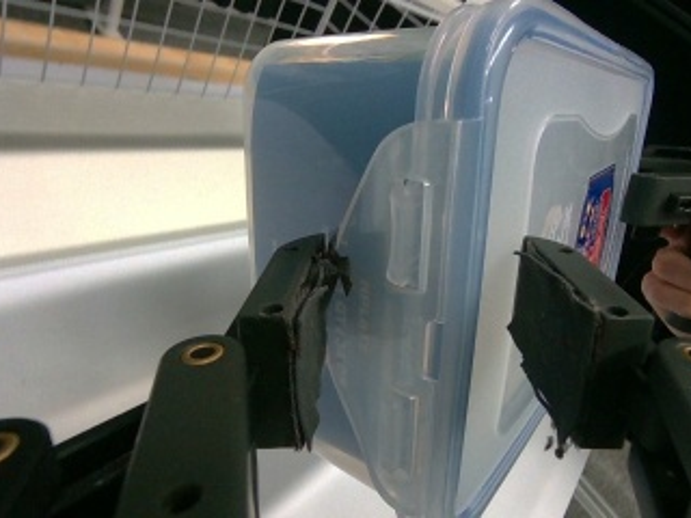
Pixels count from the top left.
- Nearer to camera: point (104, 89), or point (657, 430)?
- It's point (657, 430).
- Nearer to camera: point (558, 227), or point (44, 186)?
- It's point (558, 227).
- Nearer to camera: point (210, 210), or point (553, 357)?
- It's point (553, 357).
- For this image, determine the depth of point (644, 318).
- Point (644, 318) sits about 6.6 cm away.
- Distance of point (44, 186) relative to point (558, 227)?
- Just about 28.3 cm.
